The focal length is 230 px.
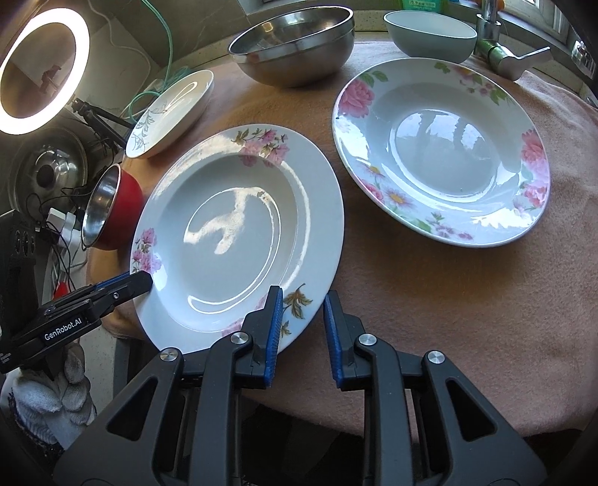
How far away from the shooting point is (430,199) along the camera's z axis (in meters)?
0.133

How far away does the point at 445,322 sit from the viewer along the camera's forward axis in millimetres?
116

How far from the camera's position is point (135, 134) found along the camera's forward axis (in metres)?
0.291

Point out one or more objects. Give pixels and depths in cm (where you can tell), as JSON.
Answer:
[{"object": "rose-patterned plate", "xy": [441, 149], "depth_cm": 14.6}, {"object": "pale ceramic bowl", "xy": [429, 33]}]

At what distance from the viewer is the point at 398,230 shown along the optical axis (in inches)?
5.65

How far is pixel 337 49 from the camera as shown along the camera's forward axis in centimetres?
16.4

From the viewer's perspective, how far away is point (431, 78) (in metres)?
0.147

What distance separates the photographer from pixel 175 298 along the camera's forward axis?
0.162 metres

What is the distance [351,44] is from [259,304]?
0.255 metres

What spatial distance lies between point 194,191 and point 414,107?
21.3 centimetres

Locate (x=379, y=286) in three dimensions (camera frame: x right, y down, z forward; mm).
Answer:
(50, 32, 136)

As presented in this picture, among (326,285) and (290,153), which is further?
(290,153)

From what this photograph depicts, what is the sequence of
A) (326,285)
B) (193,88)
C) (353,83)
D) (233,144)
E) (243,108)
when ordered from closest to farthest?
(326,285)
(353,83)
(233,144)
(243,108)
(193,88)

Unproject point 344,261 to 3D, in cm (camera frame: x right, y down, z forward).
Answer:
(2.9, 1.6, 14.9)

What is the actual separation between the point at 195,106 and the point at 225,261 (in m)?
0.205

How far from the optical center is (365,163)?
0.138 meters

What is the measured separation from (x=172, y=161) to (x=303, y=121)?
0.174m

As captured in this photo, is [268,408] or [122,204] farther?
[122,204]
